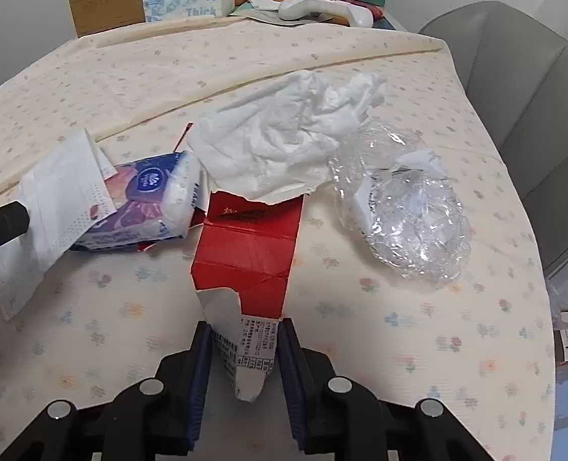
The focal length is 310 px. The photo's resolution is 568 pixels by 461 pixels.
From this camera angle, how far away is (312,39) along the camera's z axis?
12.42 inches

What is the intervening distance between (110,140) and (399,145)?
0.664 feet

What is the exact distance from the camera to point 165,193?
0.454ft

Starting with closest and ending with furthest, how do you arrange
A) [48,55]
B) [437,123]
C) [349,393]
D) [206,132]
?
[349,393], [206,132], [437,123], [48,55]

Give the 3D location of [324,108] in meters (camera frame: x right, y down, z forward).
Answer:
(0.020, -0.057, 0.136)

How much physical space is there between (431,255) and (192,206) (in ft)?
0.403

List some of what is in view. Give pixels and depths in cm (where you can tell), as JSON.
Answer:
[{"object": "grey chair", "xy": [546, 94]}, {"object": "crumpled white tissue", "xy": [283, 135], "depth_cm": 14.3}, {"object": "white face mask", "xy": [50, 216], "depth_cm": 13.0}, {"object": "flattened red carton", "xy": [247, 251]}, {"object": "blue tissue pack", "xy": [146, 200], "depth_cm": 13.3}]

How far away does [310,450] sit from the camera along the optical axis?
6.3cm

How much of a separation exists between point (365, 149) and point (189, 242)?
0.101 m

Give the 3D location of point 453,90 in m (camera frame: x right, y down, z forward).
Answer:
(0.219, -0.178, 0.323)

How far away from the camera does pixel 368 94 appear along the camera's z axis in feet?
0.458

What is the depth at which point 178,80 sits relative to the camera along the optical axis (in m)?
0.260

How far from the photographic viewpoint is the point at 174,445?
0.058 metres

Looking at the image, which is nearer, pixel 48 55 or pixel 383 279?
pixel 383 279

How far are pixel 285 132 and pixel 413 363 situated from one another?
122mm

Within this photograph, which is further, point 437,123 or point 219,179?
point 437,123

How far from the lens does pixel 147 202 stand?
0.132 m

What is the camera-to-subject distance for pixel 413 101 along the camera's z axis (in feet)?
0.906
